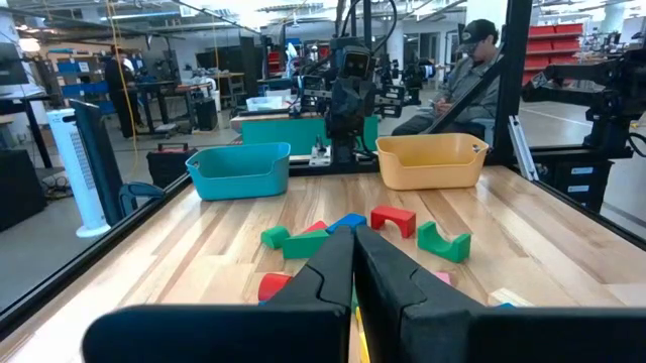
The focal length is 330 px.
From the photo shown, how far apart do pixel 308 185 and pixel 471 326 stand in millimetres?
674

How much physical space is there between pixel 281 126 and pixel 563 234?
1.371m

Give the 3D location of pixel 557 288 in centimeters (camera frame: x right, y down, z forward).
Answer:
(25.0, 11.2, 34.8)

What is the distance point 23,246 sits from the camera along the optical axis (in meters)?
2.408

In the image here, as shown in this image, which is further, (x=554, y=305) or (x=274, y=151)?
(x=274, y=151)

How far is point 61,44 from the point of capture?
4035 millimetres

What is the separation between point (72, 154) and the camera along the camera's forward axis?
2.285 metres

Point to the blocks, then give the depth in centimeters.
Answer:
(395, 216), 47.3 centimeters

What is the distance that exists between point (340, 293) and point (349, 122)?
26.59 inches

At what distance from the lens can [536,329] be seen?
0.115 feet

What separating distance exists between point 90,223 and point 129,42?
9.534ft

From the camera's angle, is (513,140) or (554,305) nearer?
(554,305)

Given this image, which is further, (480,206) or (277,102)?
(277,102)

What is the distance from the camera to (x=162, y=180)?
3.252 metres

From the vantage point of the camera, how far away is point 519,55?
685 millimetres

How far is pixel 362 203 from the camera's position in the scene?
60.1 centimetres

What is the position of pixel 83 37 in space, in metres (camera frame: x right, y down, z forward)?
(-3.054, -1.856, 4.090)

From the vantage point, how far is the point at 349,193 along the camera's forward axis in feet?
2.129
